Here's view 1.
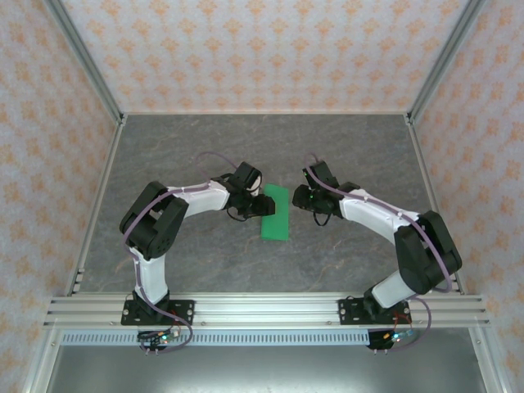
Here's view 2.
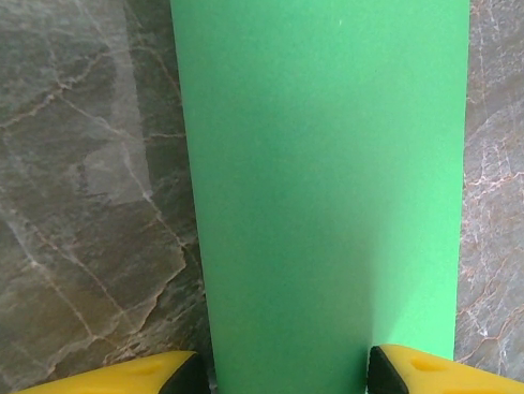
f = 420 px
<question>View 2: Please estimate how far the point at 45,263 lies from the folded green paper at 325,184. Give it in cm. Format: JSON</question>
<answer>{"answer_cm": 5.1}</answer>
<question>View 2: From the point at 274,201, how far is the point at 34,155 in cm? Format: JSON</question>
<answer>{"answer_cm": 4.0}</answer>
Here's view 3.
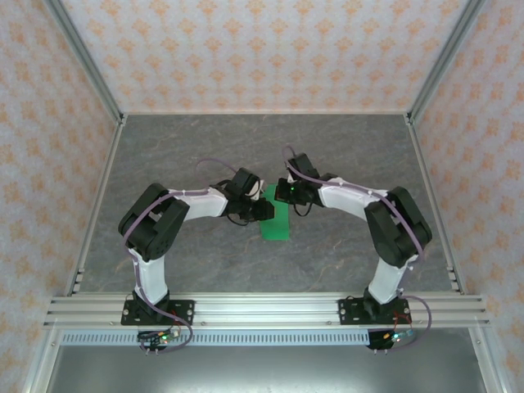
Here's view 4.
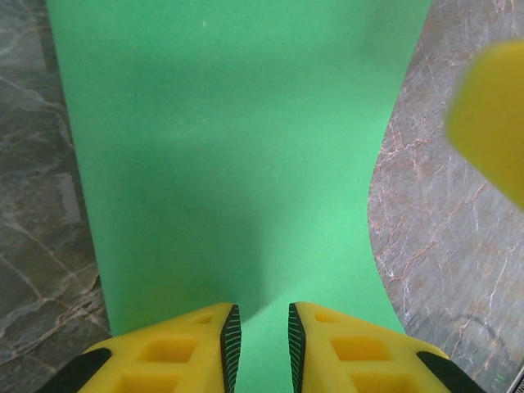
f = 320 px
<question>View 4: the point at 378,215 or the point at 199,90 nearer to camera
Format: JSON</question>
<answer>{"answer": "point at 199,90"}</answer>
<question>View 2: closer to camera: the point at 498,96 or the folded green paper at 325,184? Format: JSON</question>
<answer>{"answer": "folded green paper at 325,184"}</answer>
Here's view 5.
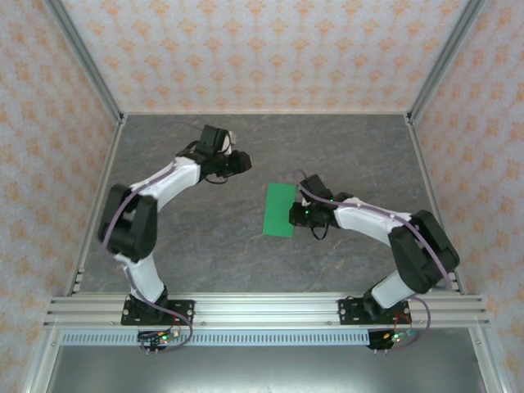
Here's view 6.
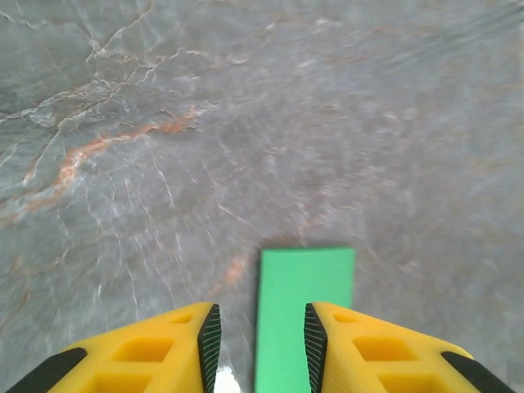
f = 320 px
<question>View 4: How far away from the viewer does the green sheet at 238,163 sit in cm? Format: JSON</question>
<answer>{"answer_cm": 8.4}</answer>
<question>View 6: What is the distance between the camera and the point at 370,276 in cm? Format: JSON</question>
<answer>{"answer_cm": 29.0}</answer>
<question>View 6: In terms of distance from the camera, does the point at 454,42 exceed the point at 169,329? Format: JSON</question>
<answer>{"answer": true}</answer>
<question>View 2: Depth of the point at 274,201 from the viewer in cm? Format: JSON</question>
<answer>{"answer_cm": 7.4}</answer>
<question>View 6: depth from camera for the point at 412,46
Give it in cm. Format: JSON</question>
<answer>{"answer_cm": 34.2}</answer>
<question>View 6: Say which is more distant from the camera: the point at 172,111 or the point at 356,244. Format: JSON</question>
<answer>{"answer": "point at 356,244"}</answer>
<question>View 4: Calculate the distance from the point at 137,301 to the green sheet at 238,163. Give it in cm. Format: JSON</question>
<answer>{"answer_cm": 4.1}</answer>
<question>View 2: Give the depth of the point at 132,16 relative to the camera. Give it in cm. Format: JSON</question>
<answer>{"answer_cm": 7.2}</answer>
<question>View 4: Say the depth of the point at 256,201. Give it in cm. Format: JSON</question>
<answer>{"answer_cm": 9.0}</answer>
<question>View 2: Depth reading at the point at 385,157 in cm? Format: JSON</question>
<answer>{"answer_cm": 8.6}</answer>
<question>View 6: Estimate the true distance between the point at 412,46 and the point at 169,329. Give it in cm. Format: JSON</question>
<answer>{"answer_cm": 37.9}</answer>
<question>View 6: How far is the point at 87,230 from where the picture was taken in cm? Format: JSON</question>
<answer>{"answer_cm": 16.5}</answer>
